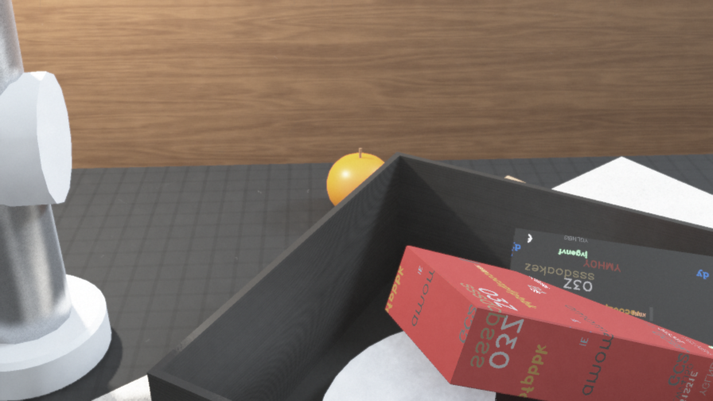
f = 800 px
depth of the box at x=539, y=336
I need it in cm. 39.5
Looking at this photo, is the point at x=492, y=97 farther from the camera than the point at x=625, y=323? Yes
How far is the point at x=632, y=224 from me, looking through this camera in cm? 57.8
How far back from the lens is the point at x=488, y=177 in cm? 61.9
